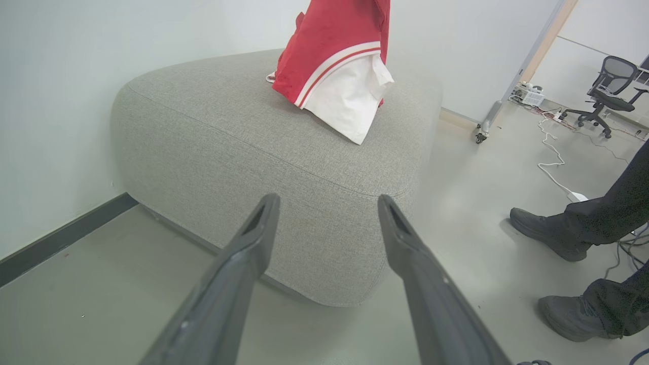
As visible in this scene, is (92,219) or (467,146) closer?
(92,219)

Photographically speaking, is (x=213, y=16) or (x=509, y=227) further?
(x=509, y=227)

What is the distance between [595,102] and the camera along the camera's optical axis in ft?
7.82

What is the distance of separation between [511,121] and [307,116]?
2.32 metres

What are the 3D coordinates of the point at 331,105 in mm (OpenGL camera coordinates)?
(8, 133, -374)

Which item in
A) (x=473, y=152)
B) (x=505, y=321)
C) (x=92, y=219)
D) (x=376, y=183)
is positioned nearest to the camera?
(x=376, y=183)

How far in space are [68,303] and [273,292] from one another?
36.9 centimetres

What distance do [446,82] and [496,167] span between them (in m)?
0.60

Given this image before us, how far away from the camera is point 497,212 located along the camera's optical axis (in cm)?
94.7

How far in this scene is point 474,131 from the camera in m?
1.59

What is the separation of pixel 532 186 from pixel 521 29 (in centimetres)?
82.1

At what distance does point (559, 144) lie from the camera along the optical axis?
6.036ft

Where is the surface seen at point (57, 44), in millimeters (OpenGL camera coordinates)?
(-416, 231, -351)

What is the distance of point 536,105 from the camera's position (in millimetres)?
2714

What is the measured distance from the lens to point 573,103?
2710 millimetres

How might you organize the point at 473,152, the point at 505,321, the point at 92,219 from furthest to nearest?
1. the point at 473,152
2. the point at 505,321
3. the point at 92,219

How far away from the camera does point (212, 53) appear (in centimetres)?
62.3

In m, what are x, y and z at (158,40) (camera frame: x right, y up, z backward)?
(-0.344, 0.314, -0.490)

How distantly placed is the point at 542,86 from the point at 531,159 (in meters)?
2.12

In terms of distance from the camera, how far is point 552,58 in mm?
2621

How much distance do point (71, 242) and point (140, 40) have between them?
44.0cm

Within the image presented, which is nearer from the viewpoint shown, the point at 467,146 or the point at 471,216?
the point at 471,216

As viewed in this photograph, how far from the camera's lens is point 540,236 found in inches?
33.09
